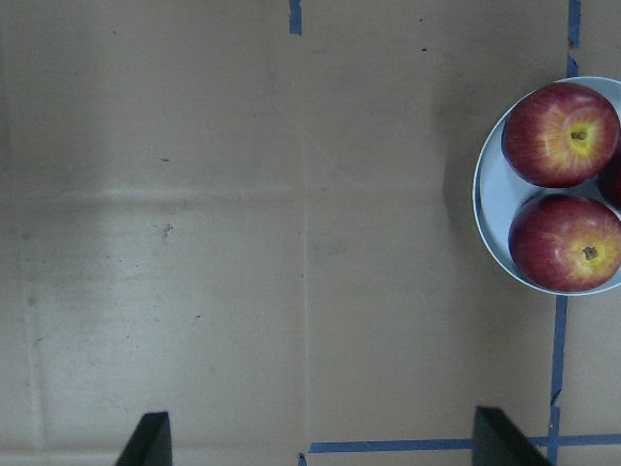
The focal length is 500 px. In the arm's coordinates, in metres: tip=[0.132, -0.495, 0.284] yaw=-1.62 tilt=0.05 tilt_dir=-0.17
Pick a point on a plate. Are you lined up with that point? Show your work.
Plate: pixel (487, 212)
Where the gripper would land: (294, 286)
Error right in the picture ≈ 0.169 m
Error up in the picture ≈ 0.063 m
Picture right, in the arm's axes = (cos(yaw), sin(yaw)) = (cos(-1.62), sin(-1.62)) = (-0.049, -0.999)
Picture up, in the arm's axes = (-sin(yaw), cos(yaw)) = (0.999, -0.049)
Move = error right × picture right + error up × picture up = 0.169 × (-0.049, -0.999) + 0.063 × (0.999, -0.049) = (0.055, -0.172) m
Goal = tip + move = (0.132, -0.495) + (0.055, -0.172) = (0.187, -0.667) m
Length of the move = √(0.055² + (-0.172)²) = 0.181 m
Lined up (within 0.02 m)? 0.181 ≥ 0.02, so no
